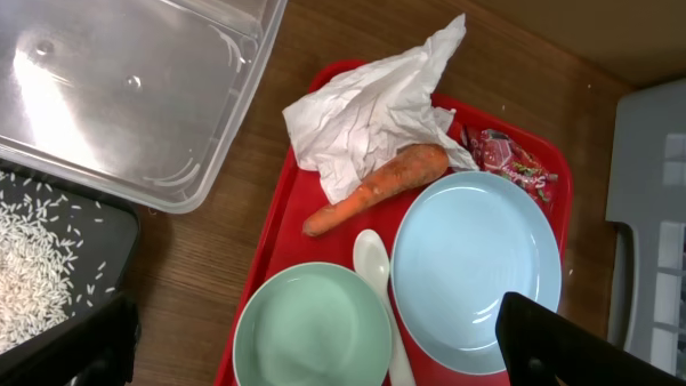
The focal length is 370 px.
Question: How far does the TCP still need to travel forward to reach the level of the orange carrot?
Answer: 0.214 m from the fingertips.

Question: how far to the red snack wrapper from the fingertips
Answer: It's 0.357 m.

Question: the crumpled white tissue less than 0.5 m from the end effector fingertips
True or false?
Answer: True

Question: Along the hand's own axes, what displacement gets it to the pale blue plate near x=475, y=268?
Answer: Shift 0.151 m to the right, 0.164 m down and 0.217 m forward.

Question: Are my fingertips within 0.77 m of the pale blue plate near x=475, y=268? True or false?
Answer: True

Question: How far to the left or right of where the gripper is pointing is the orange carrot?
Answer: Something like 0.051 m to the right.

